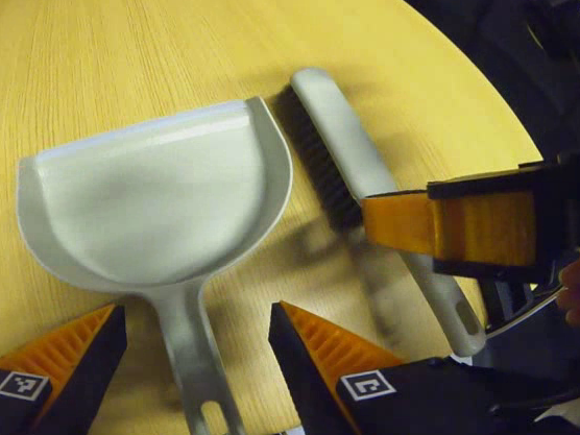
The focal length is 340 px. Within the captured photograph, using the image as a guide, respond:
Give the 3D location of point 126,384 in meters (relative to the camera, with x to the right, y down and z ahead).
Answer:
(-0.089, 0.118, 0.161)

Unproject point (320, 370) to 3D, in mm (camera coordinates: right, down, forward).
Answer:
(13, 53, 94)

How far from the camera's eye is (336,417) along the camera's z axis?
0.243 feet

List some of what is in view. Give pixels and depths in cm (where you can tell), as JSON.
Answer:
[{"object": "small broom", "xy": [360, 176]}, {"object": "dustpan", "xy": [156, 201], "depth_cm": 19.8}, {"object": "wooden desktop", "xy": [110, 25]}]

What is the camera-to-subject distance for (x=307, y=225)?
0.217 meters

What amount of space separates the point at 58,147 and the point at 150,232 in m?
0.096

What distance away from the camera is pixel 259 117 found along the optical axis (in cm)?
21.9

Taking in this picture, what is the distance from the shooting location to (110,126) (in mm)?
208

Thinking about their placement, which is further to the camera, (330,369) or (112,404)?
(112,404)

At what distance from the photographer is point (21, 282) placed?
6.42 inches

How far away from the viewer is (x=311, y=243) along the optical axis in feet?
0.704

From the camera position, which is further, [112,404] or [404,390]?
[112,404]

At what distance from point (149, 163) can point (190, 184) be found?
1.28 inches

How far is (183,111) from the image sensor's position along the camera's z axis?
0.223 metres

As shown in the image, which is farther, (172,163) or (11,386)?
(172,163)

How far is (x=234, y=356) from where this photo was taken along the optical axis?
0.184m

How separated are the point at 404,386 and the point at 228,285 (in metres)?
0.137

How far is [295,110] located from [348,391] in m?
0.219
